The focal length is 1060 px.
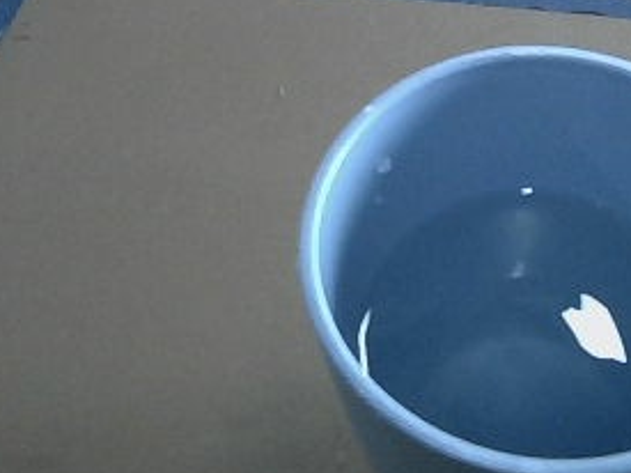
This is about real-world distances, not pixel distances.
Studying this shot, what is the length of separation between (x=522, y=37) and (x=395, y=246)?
0.443 feet

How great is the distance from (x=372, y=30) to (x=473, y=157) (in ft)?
0.459

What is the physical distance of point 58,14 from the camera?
0.350 metres

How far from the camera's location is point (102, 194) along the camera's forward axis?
1.013 ft

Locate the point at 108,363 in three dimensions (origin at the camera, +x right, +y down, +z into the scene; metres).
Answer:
(-0.052, 0.032, 0.280)

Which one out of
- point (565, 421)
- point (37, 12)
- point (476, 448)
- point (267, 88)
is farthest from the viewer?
point (37, 12)

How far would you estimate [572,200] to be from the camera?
21.1 cm

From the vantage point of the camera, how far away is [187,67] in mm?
331

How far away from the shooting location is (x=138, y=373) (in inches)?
10.93

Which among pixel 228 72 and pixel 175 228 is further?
pixel 228 72

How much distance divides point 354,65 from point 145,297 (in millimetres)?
95

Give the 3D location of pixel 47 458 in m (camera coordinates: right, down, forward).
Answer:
(-0.064, 0.052, 0.269)

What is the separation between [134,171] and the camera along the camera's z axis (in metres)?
0.312

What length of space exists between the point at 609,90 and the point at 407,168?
4.0cm

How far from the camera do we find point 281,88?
0.323 metres

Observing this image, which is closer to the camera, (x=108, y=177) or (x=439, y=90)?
(x=439, y=90)

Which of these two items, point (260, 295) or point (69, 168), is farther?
point (69, 168)

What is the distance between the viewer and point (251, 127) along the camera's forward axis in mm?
316

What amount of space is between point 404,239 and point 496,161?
25 mm

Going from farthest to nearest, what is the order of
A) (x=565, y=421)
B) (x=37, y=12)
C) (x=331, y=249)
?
(x=37, y=12), (x=565, y=421), (x=331, y=249)

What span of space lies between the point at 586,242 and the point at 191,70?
155 millimetres

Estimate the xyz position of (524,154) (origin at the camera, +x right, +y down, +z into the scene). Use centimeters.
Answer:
(4.0, -1.6, 20.2)

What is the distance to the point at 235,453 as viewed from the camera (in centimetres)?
26.3
